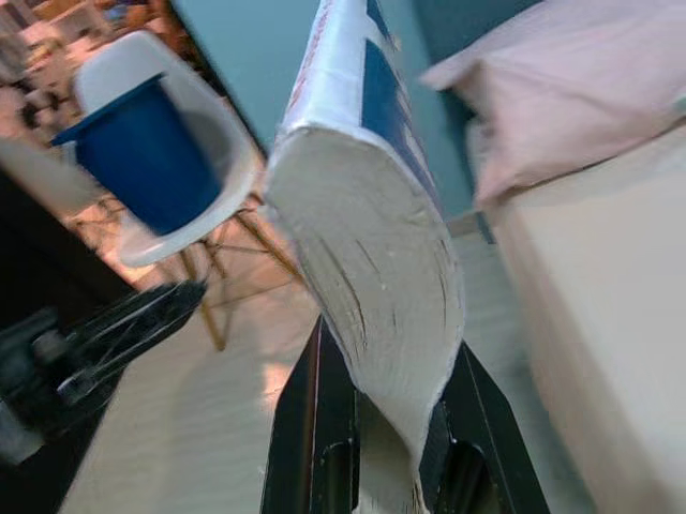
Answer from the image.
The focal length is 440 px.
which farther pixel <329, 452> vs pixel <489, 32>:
Pixel <489, 32>.
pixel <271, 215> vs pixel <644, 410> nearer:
Pixel <271, 215>.
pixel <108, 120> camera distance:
0.859 m.
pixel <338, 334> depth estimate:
0.065 m.
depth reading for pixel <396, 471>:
0.075 m.
